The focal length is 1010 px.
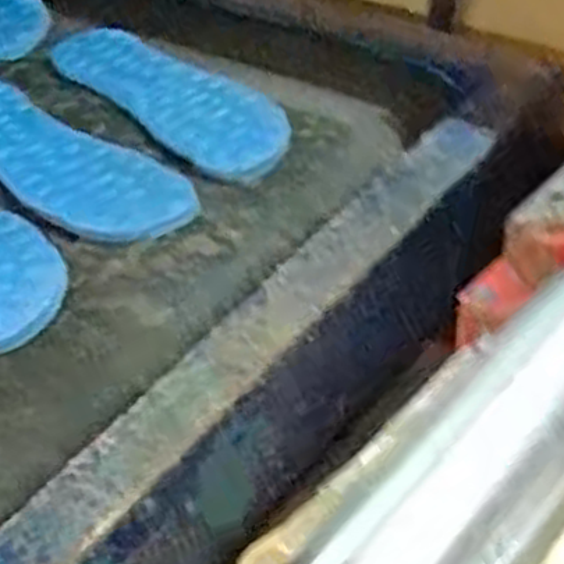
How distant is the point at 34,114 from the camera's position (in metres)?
0.727

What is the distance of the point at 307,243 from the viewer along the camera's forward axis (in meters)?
0.599

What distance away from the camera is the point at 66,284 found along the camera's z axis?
591 mm

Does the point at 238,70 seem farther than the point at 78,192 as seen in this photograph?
Yes

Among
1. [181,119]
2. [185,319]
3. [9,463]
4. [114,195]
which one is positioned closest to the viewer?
[9,463]

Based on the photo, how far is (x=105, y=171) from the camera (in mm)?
666

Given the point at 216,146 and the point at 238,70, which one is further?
the point at 238,70

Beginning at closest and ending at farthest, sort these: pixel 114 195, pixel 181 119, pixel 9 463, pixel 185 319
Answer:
pixel 9 463 → pixel 185 319 → pixel 114 195 → pixel 181 119

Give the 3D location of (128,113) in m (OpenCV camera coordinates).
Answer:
(-0.105, -0.115, 0.723)

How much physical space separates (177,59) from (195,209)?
0.199 meters

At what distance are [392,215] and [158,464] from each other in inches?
8.56

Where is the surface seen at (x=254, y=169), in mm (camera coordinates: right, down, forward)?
(-17, -71, 658)

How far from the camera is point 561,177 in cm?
43.6

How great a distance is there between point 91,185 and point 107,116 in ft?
0.331

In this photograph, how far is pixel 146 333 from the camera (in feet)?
1.824

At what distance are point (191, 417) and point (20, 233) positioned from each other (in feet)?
0.605

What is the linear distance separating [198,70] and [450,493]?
21.72 inches

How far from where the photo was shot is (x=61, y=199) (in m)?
0.653

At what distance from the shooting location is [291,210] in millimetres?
635

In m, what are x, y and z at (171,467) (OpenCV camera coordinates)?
(-0.053, 0.089, 0.482)

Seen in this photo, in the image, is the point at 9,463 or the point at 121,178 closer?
the point at 9,463

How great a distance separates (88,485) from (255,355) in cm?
11.1

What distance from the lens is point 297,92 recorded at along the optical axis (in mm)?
750
